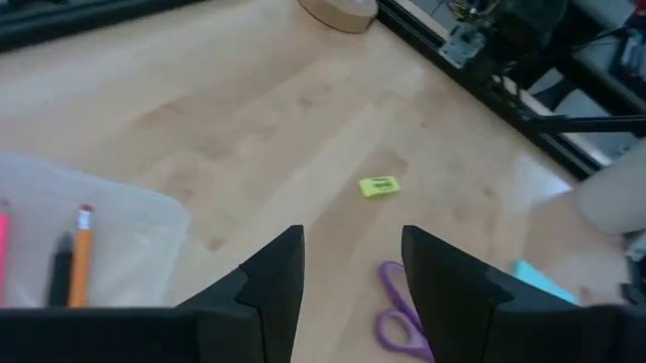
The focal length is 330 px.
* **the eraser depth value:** 37.0 cm.
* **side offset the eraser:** Right 4.9 cm.
